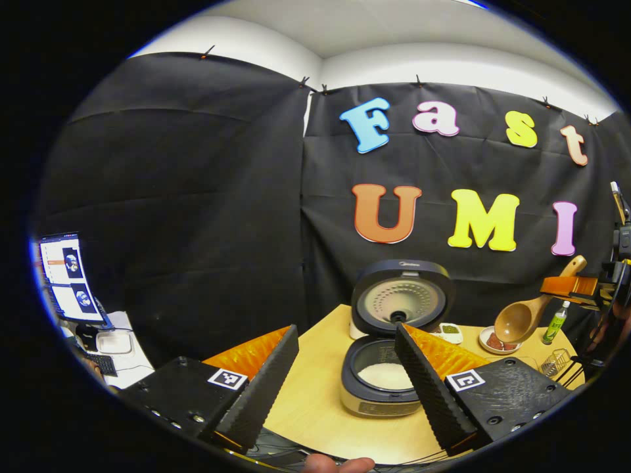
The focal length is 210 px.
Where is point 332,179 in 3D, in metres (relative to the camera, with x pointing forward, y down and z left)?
(0.979, -0.312, -0.074)

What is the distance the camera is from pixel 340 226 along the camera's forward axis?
0.98 metres

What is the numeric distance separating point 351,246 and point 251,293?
1.732 feet

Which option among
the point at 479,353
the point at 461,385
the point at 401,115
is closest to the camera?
the point at 461,385

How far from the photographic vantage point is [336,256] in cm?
99.9

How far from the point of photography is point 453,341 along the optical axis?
508 mm

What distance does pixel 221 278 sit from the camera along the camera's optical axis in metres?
0.79

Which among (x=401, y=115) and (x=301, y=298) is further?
(x=301, y=298)

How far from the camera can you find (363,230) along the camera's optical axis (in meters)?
0.93

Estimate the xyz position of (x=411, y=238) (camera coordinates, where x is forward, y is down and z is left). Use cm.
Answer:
(82.8, 1.1, -40.9)

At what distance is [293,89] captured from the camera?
2.822 feet

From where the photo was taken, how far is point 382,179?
2.879 feet

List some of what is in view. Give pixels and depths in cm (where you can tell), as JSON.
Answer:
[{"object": "screen", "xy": [70, 276]}, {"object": "rice cooker", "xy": [389, 378], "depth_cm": 36.7}, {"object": "wooden spoon", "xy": [520, 320]}, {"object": "round wooden table", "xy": [313, 400]}]

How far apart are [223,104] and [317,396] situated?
3.749 ft

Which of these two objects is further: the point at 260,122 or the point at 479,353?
the point at 260,122

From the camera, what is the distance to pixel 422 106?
2.333 ft

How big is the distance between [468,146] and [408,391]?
100.6 cm

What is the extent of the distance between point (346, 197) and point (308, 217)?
220 mm
